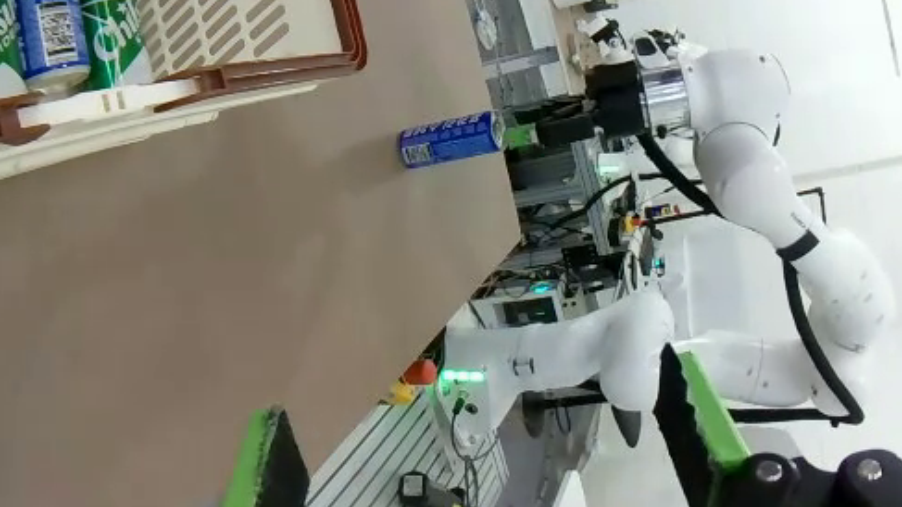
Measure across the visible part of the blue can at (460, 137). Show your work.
Real span: about 13.2 cm
Edge pixels: (401, 149), (503, 129)
Apparent span = sqrt((503 - 401)^2 + (149 - 129)^2) = 104 px
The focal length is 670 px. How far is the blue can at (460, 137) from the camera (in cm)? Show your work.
Depth = focal length * real span / apparent span = 670 * 13.2 / 104 = 85.0 cm
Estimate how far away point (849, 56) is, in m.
3.600
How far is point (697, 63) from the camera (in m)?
0.732
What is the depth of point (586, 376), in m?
1.064
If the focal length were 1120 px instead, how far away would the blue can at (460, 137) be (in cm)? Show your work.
Depth = focal length * real span / apparent span = 1120 * 13.2 / 104 = 142.2 cm
